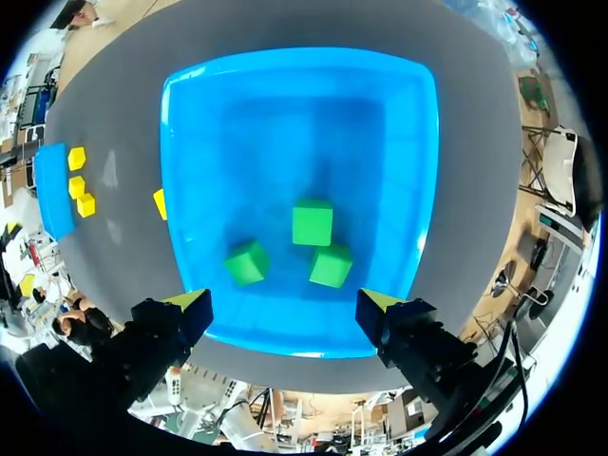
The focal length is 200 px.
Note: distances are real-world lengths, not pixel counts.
<question>Length of the straight line joining the spot at pixel [236, 94] and the spot at pixel [301, 204]?</question>
<answer>Going straight from the spot at pixel [236, 94] to the spot at pixel [301, 204] covers 10.3 centimeters.</answer>
<question>Range to the spot at pixel [301, 204]?</question>
<answer>The z-distance from the camera to the spot at pixel [301, 204] is 15.3 centimeters.</answer>
<question>Which has the larger depth value, the spot at pixel [260, 378] or the spot at pixel [209, 312]?</question>
<answer>Looking at the spot at pixel [260, 378] and the spot at pixel [209, 312], the one further back is the spot at pixel [260, 378].</answer>
<question>For the log: distance between the spot at pixel [239, 119] and the spot at pixel [424, 105]?</question>
<answer>The real-world distance between the spot at pixel [239, 119] and the spot at pixel [424, 105] is approximately 14.3 centimeters.</answer>
<question>How far off is the spot at pixel [424, 105] from whoever took this picture?</question>
<answer>The photo places the spot at pixel [424, 105] at a depth of 7.9 centimeters.</answer>
<question>Estimate depth: the spot at pixel [236, 94].</question>
<answer>The distance from the camera to the spot at pixel [236, 94] comes out to 13.1 centimeters.</answer>
<question>What's the spatial distance between the spot at pixel [209, 312] and the spot at pixel [260, 378]?</question>
<answer>Measured point to point, the spot at pixel [209, 312] and the spot at pixel [260, 378] are 33.4 centimeters apart.</answer>
